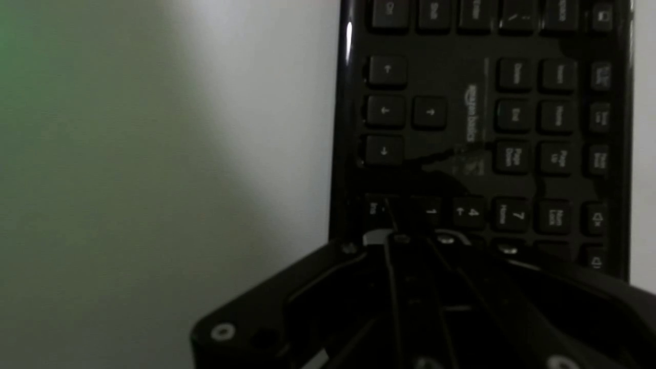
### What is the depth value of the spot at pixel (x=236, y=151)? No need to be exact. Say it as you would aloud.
Eighteen centimetres

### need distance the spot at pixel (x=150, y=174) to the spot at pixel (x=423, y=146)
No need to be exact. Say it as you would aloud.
Thirteen centimetres

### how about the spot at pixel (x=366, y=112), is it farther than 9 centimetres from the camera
Yes

